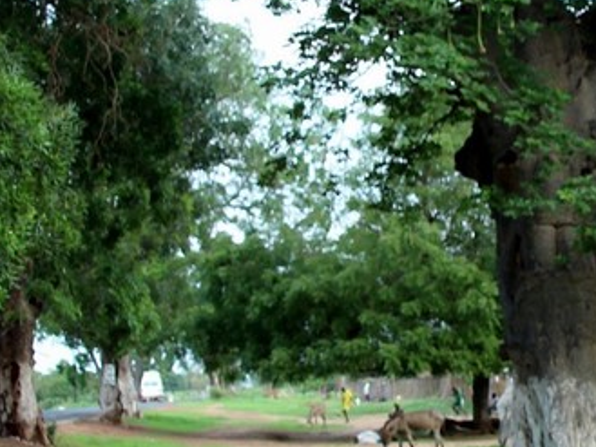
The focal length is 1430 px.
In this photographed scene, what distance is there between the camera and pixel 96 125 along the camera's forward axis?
18.8 meters

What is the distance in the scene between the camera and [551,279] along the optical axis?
51.1 feet

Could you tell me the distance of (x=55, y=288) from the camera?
1002 inches

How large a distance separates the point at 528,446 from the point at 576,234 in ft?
8.16

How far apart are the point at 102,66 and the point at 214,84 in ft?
14.6

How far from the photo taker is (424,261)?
3489 cm

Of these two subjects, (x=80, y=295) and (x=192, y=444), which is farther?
(x=192, y=444)

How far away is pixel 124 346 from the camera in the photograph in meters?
35.1

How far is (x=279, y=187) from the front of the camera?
40587mm

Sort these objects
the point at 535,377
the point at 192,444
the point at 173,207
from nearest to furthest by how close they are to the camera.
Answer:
the point at 535,377
the point at 173,207
the point at 192,444

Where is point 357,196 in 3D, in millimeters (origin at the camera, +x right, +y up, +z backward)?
(1596, 719, -37940)

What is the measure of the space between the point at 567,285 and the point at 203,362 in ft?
88.3

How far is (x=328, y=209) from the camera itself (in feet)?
127

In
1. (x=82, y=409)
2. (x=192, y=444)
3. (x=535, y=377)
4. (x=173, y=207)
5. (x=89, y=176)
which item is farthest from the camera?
(x=82, y=409)

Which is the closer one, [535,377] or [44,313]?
[535,377]

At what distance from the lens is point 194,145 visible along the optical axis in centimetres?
2318

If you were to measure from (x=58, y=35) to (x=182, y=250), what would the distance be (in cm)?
2429

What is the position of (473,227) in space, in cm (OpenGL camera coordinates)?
(443, -9, -3578)

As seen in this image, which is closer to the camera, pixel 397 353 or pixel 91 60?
pixel 91 60

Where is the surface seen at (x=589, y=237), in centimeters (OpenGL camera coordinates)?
(286, -14, -1384)

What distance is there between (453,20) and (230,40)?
20.4m

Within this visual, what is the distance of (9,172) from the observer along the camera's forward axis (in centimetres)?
1260

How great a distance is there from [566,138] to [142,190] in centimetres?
801
